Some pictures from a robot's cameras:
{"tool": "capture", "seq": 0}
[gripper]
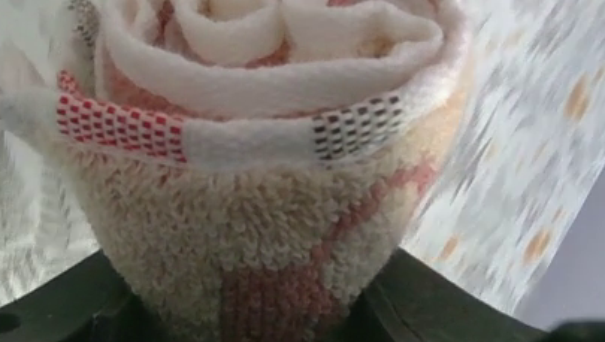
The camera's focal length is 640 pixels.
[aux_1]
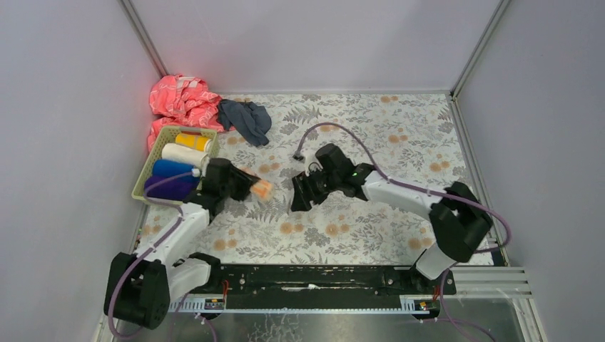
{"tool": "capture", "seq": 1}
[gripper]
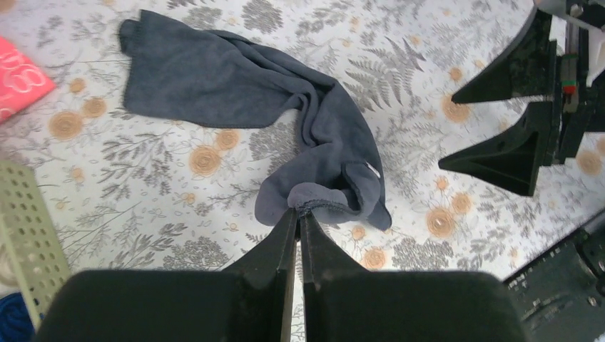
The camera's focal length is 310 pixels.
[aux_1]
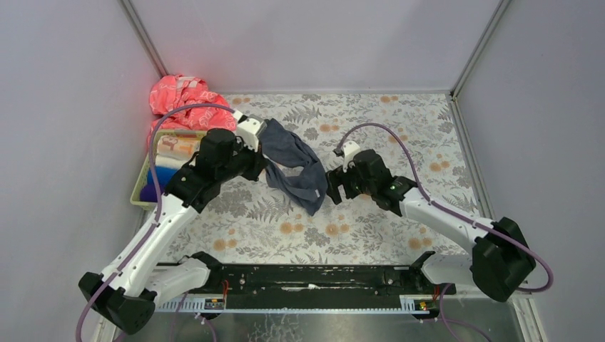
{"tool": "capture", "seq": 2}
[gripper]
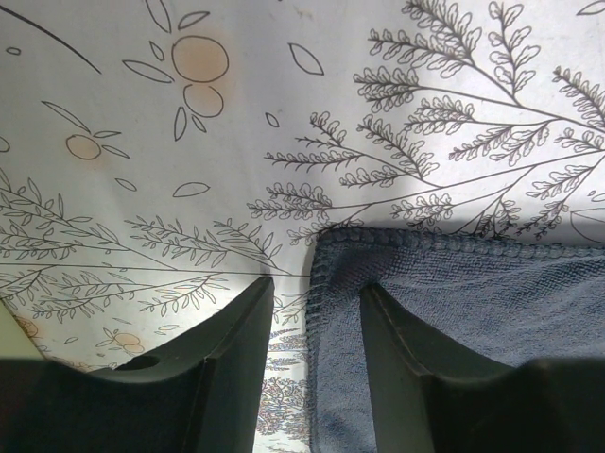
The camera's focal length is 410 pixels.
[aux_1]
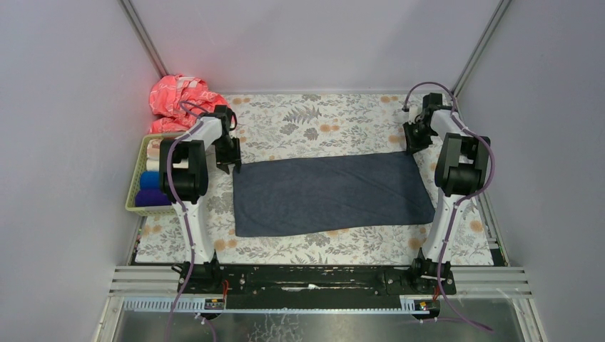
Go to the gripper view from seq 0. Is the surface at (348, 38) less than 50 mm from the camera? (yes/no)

No

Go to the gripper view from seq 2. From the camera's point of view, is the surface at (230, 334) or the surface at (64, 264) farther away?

The surface at (64, 264)

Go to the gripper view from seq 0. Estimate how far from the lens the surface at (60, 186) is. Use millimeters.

~215 mm

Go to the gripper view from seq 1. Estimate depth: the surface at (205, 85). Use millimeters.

~407 mm

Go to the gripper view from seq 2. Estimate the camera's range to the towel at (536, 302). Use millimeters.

~154 mm

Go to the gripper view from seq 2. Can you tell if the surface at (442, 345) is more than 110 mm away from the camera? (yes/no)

No

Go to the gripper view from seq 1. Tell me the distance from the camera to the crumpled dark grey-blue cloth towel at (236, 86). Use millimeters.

~415 mm

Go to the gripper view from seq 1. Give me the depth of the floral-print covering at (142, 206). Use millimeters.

~379 mm

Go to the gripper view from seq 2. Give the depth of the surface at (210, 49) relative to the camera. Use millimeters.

~94 mm

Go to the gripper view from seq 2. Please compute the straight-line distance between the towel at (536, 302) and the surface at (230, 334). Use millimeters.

~125 mm

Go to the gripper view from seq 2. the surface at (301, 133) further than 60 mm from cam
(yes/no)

Yes

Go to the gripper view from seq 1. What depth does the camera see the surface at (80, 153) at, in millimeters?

~383 mm

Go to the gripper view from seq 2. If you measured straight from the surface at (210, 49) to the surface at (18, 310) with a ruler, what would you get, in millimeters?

~137 mm

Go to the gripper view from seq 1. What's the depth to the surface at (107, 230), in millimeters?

~369 mm

